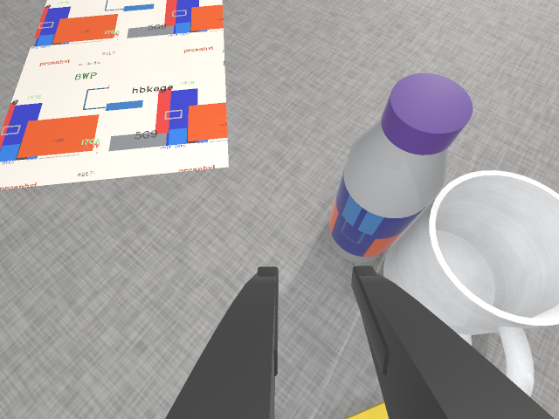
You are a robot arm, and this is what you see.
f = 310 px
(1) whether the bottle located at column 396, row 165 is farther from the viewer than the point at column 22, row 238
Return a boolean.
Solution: false
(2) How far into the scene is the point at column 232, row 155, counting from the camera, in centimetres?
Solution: 27.4 centimetres
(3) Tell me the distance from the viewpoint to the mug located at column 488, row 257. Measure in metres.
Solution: 0.221 metres
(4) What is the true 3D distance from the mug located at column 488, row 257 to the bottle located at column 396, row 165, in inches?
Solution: 5.6 inches
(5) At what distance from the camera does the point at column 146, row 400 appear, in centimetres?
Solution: 19.6 centimetres
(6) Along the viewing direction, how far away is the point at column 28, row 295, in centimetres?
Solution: 22.6 centimetres
